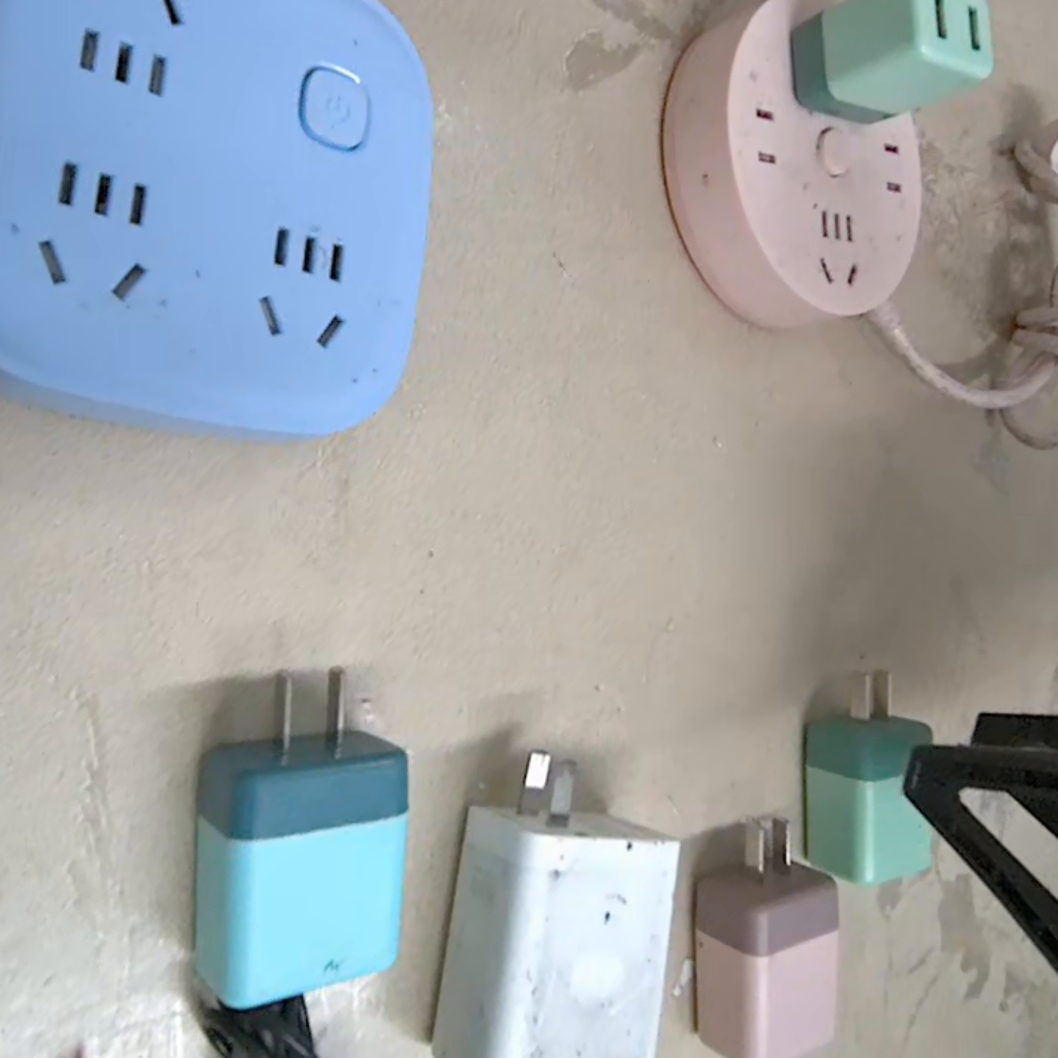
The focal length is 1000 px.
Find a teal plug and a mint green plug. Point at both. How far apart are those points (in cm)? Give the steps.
Teal plug: pixel (867, 837), depth ≈ 32.7 cm
Mint green plug: pixel (896, 43), depth ≈ 30.5 cm
Offset in the image plane ≈ 23.6 cm
Depth offset = 32.7 − 30.5 = 2.2 cm
Distance = √(offset in the image plane² + depth offset²) = √(23.6² + 2.2²) = 23.7 cm
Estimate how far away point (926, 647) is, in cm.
38.7
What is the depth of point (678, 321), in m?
0.305
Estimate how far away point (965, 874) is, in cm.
40.4
